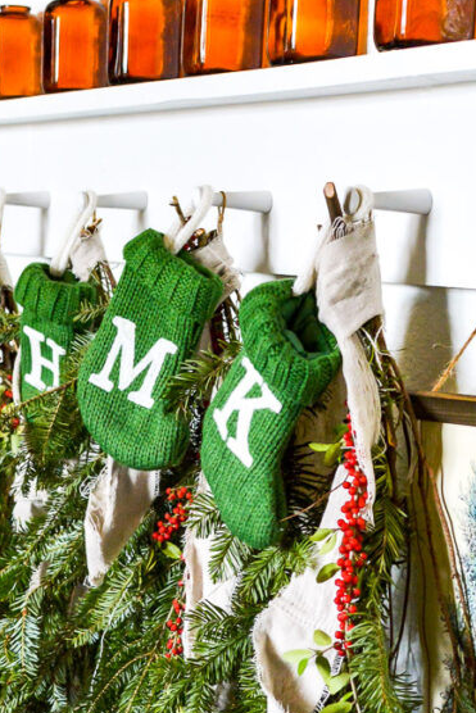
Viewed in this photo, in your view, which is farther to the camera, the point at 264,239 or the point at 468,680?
the point at 264,239

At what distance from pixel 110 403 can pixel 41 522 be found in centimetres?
18

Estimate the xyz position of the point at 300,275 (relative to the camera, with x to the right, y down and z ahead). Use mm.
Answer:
(41, -53, 894)

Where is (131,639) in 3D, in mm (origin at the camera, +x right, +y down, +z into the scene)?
(-89, 237, 1116)

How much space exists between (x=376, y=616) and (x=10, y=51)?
83cm

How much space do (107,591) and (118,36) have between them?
0.48 meters

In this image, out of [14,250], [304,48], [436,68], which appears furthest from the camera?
[14,250]

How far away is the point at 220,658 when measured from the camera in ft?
3.04

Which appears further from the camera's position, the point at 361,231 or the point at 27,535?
the point at 27,535

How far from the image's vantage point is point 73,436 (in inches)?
43.1

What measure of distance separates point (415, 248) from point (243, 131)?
0.23m

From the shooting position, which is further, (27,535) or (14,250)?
(14,250)

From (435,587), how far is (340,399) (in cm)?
14

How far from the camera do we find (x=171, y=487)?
1.08 meters

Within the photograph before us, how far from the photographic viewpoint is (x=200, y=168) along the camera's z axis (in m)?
1.17

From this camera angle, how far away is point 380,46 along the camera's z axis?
938 millimetres

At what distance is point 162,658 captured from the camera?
3.37 ft

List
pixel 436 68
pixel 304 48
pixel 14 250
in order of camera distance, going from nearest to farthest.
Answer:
pixel 436 68 < pixel 304 48 < pixel 14 250

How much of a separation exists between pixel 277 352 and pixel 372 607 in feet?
0.56

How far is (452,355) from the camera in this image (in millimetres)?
943

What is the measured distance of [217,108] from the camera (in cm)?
115

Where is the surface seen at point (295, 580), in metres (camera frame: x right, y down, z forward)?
(0.04, 0.14, 0.86)

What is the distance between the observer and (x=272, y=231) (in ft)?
3.60
